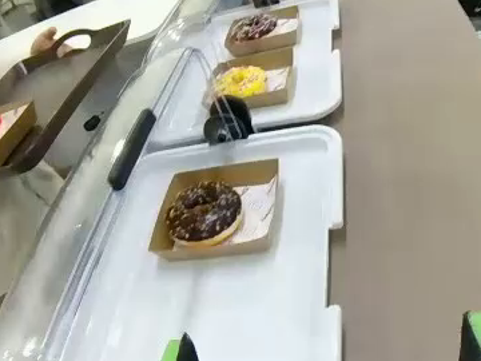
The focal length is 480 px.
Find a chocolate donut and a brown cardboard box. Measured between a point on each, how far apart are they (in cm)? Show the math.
Chocolate donut: pixel (203, 214), depth ≈ 54.3 cm
Brown cardboard box: pixel (261, 173), depth ≈ 59.1 cm
Gap across the image ≈ 8.0 cm
Depth gap = 59.1 − 54.3 = 4.8 cm
Total distance = √(gap across the image² + depth gap²) = √(8.0² + 4.8²) = 9.3 cm
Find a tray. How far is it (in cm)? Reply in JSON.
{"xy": [257, 317], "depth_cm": 45.8}
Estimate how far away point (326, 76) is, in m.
0.736
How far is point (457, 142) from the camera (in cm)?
57.6
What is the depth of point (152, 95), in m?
0.449
